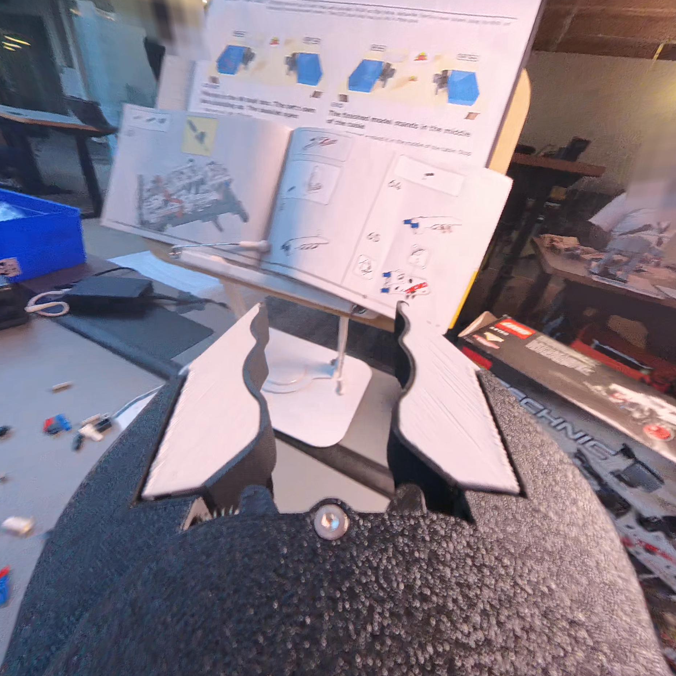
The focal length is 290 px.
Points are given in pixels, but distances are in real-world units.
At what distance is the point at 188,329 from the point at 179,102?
0.946ft

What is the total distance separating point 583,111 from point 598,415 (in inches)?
144.60

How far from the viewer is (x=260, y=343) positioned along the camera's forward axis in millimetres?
105

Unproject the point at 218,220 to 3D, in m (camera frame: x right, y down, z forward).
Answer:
(-0.116, -0.113, 0.277)

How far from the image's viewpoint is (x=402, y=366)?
10.5cm

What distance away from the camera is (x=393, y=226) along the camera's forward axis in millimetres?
241

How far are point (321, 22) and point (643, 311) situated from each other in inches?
67.16

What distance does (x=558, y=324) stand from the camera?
5.606 feet

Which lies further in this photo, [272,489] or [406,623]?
[272,489]

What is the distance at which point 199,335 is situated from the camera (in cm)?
44.5

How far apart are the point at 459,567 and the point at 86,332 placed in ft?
1.730

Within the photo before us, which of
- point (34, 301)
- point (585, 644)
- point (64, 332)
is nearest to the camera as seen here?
point (585, 644)

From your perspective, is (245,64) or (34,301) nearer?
(245,64)

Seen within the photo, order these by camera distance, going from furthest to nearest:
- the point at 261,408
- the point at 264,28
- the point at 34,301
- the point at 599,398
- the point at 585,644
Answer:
the point at 34,301
the point at 264,28
the point at 599,398
the point at 261,408
the point at 585,644

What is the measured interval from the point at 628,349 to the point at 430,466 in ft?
7.042

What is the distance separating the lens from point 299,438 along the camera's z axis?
0.321 meters

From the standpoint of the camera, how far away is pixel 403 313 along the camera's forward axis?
4.87 inches

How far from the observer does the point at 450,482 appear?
0.207 ft

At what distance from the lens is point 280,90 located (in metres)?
0.261

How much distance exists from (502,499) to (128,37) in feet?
20.581

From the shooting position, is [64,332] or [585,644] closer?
[585,644]

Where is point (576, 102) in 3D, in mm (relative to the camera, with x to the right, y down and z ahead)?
(2083, -2067, 2567)

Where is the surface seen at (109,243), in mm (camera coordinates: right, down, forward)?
(-1625, -672, 2037)
